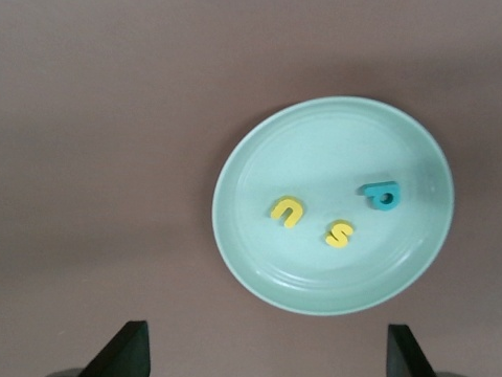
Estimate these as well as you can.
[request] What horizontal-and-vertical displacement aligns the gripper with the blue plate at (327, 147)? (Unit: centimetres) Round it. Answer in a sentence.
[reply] The in-plane displacement between the gripper axis and the blue plate amounts to 4 centimetres to the right and 7 centimetres up.
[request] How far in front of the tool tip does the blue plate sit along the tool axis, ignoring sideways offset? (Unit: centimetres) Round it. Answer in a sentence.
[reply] Along the gripper's pointing direction, the blue plate lies ahead of the fingertips by 18 centimetres.
